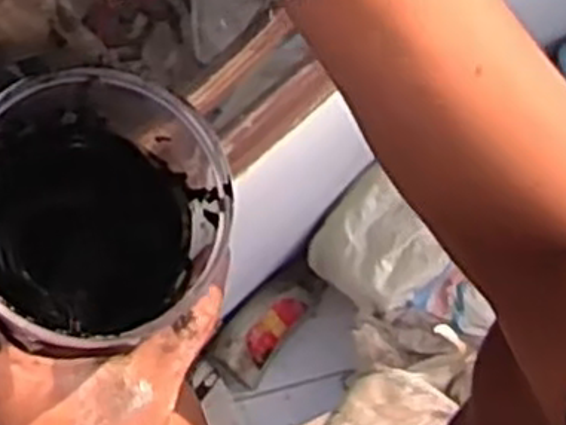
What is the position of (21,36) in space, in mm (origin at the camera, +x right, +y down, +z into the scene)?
(-269, -181, 1023)

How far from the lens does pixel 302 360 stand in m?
1.711

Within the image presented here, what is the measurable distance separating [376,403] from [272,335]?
0.824 m

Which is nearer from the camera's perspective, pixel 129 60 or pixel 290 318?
pixel 129 60

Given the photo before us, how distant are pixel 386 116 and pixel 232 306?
139.2 centimetres

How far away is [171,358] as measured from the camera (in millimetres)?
366

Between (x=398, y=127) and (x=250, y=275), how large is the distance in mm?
1370

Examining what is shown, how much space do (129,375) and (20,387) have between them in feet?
0.129

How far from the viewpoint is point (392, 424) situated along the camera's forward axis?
0.847 meters

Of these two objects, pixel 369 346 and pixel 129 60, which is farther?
pixel 129 60

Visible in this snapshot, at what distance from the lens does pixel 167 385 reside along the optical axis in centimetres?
36.5

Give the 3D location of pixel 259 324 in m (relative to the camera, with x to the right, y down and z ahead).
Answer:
(-0.041, 0.191, 1.707)

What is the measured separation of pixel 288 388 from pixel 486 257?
4.470ft

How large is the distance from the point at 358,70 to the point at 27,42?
0.781 m

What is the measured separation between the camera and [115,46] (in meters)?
1.136

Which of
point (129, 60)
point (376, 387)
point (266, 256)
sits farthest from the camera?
point (266, 256)

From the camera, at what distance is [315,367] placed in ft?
5.626

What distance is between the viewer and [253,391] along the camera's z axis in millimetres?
1715

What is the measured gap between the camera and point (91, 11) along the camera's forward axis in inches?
43.96

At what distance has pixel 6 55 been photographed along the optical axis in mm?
1005

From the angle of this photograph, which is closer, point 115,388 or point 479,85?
point 479,85

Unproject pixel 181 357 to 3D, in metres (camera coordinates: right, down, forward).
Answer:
(-0.037, 0.053, 0.368)

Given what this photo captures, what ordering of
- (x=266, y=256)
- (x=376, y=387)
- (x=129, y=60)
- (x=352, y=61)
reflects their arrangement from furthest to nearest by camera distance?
(x=266, y=256) > (x=129, y=60) > (x=376, y=387) > (x=352, y=61)
